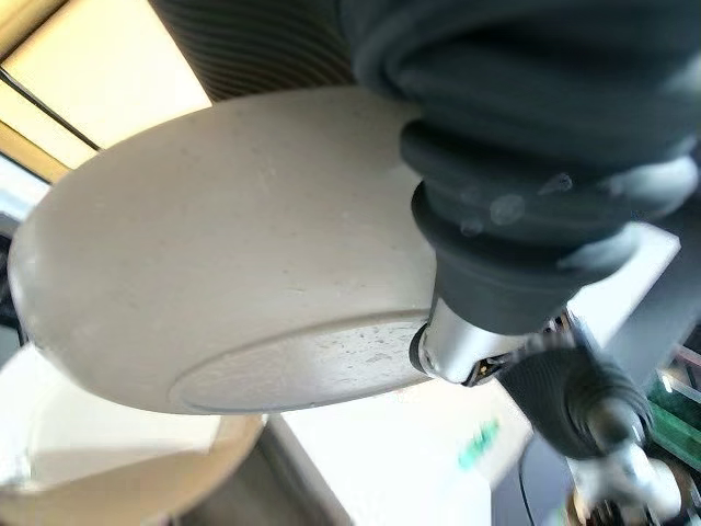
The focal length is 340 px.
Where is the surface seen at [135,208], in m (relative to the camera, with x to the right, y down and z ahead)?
(-0.056, -0.019, 0.087)

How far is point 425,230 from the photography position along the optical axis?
7.9cm

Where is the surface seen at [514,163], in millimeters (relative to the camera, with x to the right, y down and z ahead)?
(28, -21, 62)

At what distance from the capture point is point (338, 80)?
3.06 inches

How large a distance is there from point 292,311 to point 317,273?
15mm

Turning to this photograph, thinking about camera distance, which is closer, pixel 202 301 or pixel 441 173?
pixel 441 173

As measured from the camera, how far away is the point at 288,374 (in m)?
0.147

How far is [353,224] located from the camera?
93 mm

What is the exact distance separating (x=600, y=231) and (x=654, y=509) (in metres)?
0.335

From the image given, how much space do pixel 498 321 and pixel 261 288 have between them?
0.067 meters

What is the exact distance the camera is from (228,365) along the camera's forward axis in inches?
4.90

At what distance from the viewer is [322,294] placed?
0.101 m

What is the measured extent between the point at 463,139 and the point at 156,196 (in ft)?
0.242

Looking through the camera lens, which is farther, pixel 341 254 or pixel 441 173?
pixel 341 254

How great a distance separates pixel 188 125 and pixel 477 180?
2.57 inches

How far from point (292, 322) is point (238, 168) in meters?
0.046

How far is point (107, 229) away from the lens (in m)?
0.089

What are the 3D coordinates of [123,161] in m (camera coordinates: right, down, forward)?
(-0.056, -0.029, 0.082)

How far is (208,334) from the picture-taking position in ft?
0.361

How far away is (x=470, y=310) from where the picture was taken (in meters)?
0.089
